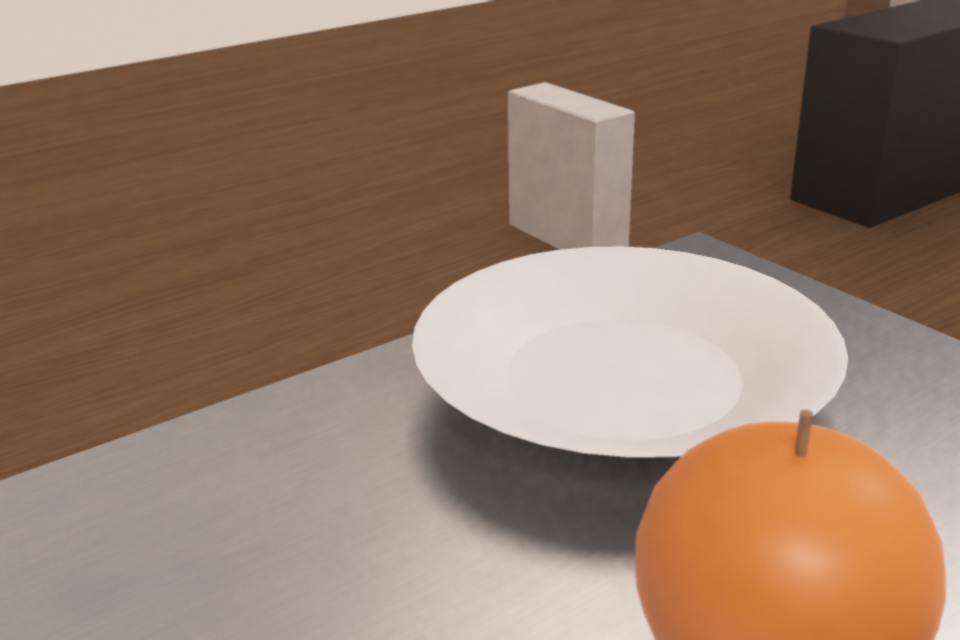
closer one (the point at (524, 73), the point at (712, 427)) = the point at (712, 427)
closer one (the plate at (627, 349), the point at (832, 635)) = the point at (832, 635)
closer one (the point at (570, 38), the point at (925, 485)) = the point at (925, 485)
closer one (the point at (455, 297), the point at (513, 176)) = the point at (455, 297)
